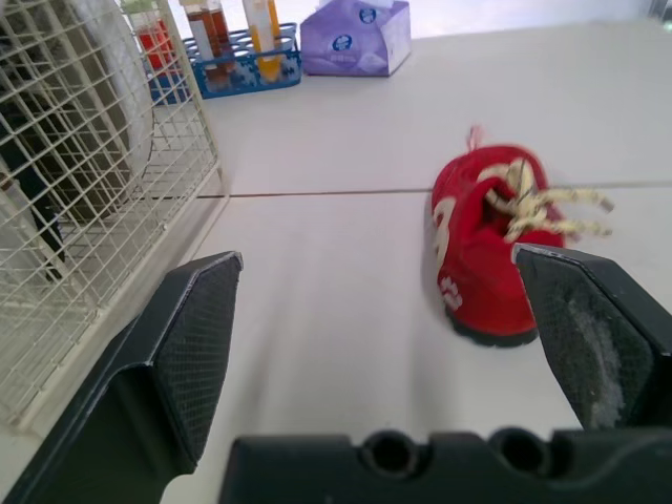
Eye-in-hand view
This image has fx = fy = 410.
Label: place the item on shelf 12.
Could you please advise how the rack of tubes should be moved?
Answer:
Keep it upright and steady.
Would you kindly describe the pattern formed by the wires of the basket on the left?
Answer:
The wires form a grid with small openings.
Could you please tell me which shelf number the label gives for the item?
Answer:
The label says the item goes on shelf 12.
Quick one: depth of the surface at (404, 327) in mm? Return JSON.
Answer:
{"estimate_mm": 215}
the depth at the surface at (295, 401) in mm? Return JSON.
Answer:
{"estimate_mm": 190}
Need depth of the purple tissue pack @ (356, 37) from the camera. In mm, please. Return JSON.
Answer:
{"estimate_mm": 483}
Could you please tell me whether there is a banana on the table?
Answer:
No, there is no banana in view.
Need depth of the tube rack @ (243, 76) from the camera. In mm, please. Return JSON.
Answer:
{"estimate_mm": 509}
